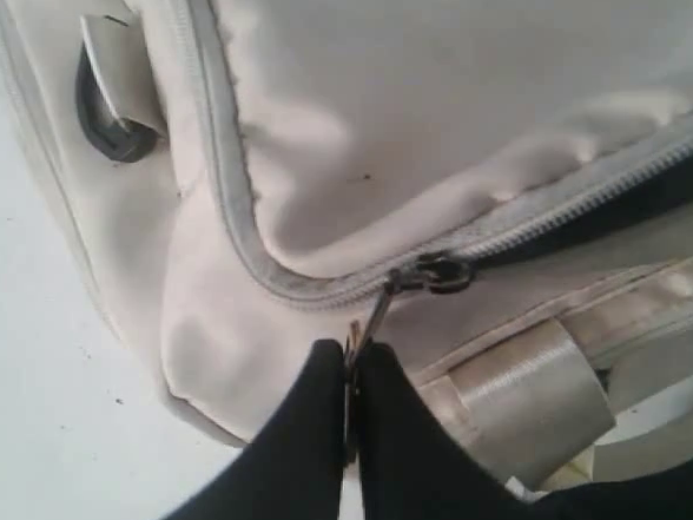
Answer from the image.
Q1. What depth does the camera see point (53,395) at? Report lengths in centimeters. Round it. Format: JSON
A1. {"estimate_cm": 35}

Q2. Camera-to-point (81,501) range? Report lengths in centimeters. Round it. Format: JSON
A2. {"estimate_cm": 34}

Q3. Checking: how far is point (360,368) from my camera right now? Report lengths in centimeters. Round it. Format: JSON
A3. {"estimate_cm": 10}

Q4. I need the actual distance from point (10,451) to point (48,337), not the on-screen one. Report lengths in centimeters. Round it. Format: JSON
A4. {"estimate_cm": 7}

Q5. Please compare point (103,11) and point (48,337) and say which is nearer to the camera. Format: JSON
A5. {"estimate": "point (103,11)"}

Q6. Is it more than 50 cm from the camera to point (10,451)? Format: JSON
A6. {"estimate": false}

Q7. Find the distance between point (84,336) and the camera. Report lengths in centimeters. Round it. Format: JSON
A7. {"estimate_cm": 36}

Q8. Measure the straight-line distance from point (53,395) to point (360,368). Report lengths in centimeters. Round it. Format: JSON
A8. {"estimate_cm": 31}

